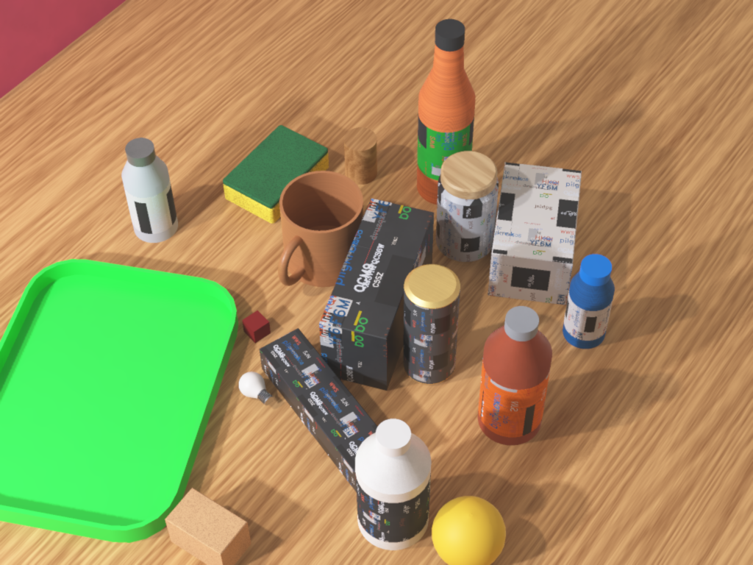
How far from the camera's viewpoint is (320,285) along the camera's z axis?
56.05 inches

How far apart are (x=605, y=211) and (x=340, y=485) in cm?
45.2

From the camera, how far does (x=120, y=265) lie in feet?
4.64

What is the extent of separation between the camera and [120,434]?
1309 mm

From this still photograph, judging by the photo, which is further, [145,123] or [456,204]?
[145,123]

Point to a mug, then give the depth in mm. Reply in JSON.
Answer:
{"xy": [318, 212], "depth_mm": 1456}

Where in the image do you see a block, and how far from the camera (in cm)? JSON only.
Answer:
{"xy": [256, 327], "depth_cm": 136.8}

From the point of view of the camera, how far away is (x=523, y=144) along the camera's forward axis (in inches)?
61.20

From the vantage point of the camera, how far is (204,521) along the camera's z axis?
3.946ft

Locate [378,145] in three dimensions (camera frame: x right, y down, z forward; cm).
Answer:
(0.2, -16.0, 155.6)

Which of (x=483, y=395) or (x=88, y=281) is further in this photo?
(x=88, y=281)

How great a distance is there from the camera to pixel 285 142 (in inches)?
59.70

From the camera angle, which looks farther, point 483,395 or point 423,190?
point 423,190

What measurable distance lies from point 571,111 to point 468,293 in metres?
0.30

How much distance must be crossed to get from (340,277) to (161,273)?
21.1 centimetres

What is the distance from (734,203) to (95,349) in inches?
28.29

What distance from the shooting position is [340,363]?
1.33 meters

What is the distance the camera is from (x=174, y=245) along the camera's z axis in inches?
57.61

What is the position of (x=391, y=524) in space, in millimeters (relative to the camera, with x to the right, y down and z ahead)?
(13, 217, 1194)
